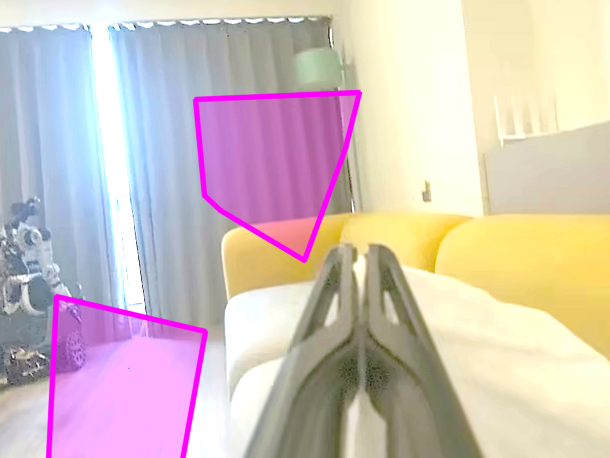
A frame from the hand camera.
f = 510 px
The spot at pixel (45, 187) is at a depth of 11.1 feet.
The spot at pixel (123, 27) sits 11.3 feet from the camera.
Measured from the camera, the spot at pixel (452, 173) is 6.4 feet away.
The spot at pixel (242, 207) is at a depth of 11.7 feet.
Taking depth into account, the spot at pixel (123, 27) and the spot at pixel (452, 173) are 8.4 feet apart.
